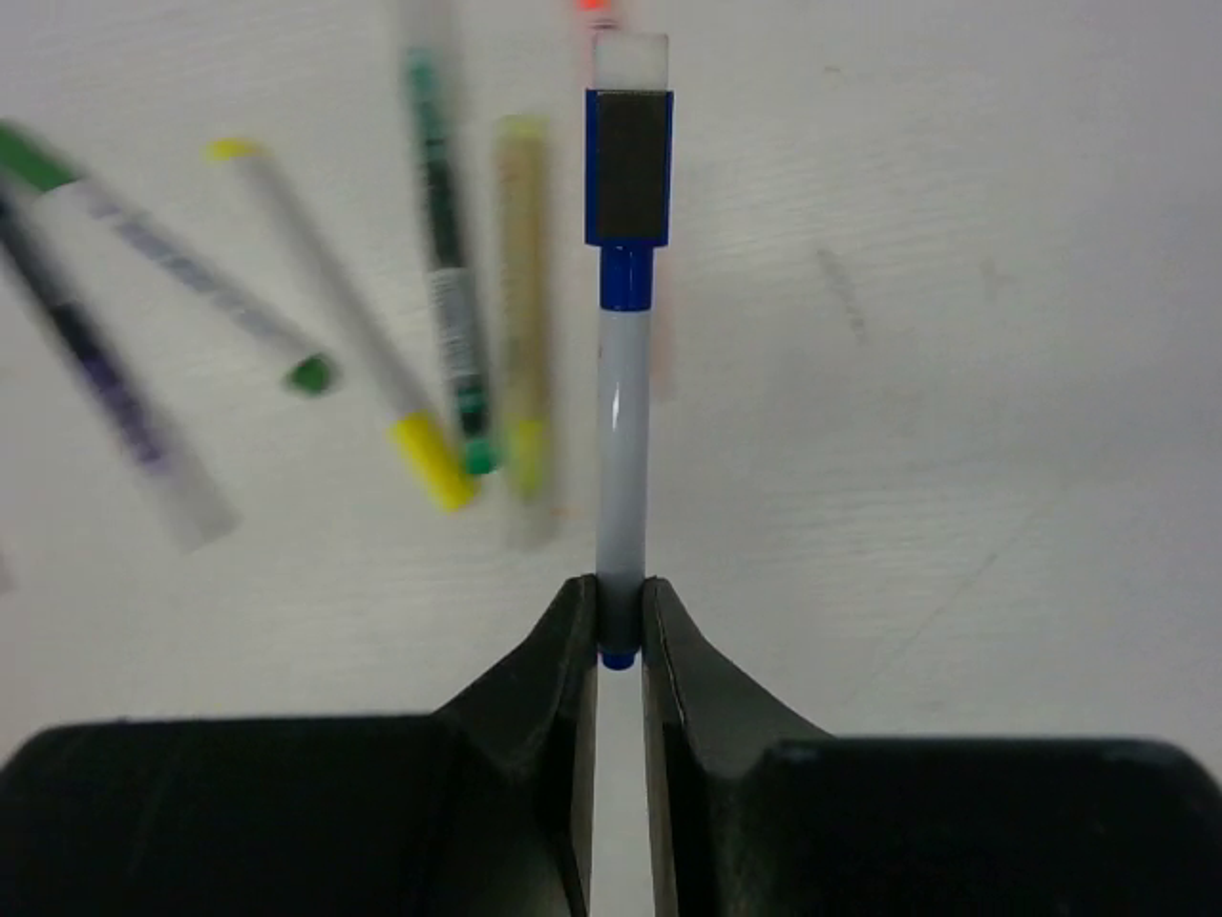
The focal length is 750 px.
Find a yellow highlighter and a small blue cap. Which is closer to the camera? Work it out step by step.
Yellow highlighter: pixel (417, 434), depth ~ 21.3 cm
Small blue cap: pixel (617, 660), depth ~ 14.1 cm
Comparison: 14.1 < 21.3
Closer: small blue cap
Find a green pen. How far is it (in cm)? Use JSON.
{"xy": [62, 186], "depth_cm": 20.9}
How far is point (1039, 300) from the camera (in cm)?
18.9
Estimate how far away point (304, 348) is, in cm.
21.1
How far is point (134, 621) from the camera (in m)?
0.24
